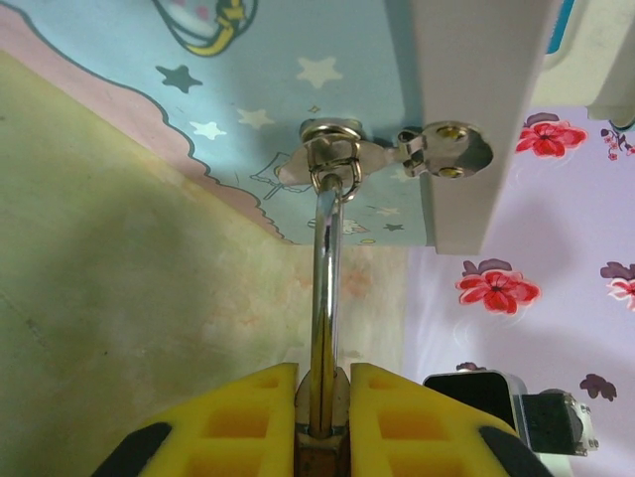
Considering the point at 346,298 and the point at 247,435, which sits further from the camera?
the point at 346,298

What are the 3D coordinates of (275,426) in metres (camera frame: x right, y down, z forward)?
(-0.007, 0.031, 0.064)

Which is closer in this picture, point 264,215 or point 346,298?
point 264,215

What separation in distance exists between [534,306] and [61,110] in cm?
65.8

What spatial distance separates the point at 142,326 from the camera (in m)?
0.09

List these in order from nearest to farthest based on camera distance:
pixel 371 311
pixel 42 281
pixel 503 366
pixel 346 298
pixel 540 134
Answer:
1. pixel 42 281
2. pixel 346 298
3. pixel 371 311
4. pixel 503 366
5. pixel 540 134

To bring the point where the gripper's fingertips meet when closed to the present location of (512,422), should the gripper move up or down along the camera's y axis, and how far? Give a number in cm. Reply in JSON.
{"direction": "down", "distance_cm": 4.8}

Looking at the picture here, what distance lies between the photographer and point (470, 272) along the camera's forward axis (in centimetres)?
63.4

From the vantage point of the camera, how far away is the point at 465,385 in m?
0.18

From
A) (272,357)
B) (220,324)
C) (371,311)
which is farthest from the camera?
(371,311)

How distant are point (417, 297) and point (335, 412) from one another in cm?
59.9

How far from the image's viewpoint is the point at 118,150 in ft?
0.26

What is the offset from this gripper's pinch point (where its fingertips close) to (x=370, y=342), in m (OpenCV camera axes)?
(0.044, 0.059, 0.237)

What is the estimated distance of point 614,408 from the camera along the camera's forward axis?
52.5cm

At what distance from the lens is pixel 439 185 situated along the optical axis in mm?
80

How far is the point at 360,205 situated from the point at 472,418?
0.05 meters

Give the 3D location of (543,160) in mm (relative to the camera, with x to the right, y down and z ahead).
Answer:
(382, -131, 655)

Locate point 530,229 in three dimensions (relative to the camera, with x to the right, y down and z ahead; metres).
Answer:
(0.345, -0.015, 0.628)

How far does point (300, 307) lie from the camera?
0.17m

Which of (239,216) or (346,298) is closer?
(239,216)

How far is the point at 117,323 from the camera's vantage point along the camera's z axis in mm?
79

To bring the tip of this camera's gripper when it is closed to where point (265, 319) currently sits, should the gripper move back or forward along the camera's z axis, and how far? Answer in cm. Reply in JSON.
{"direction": "forward", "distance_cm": 4.7}

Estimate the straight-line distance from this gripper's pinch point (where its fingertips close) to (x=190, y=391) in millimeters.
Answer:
36

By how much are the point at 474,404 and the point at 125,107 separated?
18.1 cm

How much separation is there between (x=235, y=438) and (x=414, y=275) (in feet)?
2.05

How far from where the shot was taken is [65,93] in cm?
6.7
